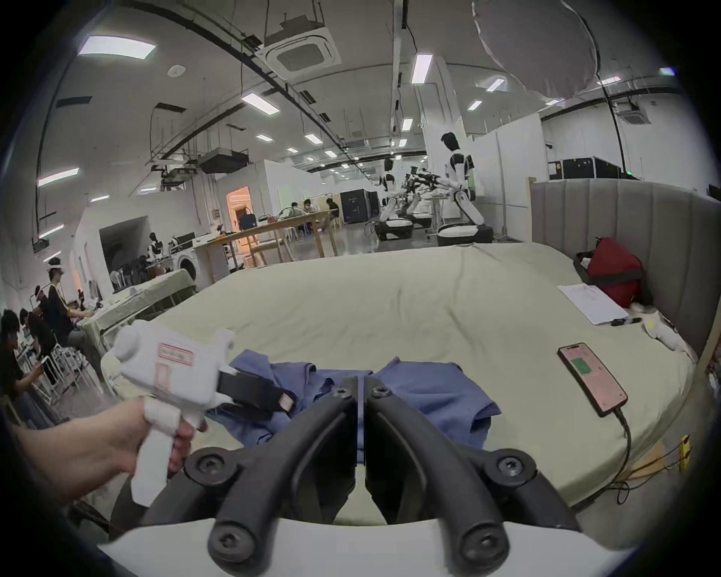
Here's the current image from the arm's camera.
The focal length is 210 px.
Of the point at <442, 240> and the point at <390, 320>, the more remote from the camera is the point at <442, 240>.
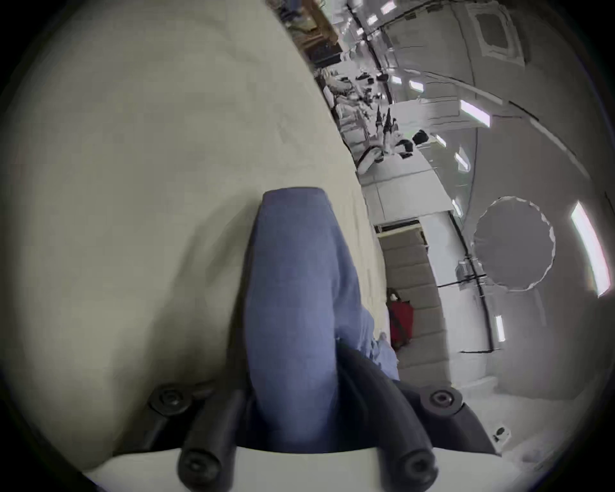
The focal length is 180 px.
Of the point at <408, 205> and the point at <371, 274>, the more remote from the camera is the point at <408, 205>.
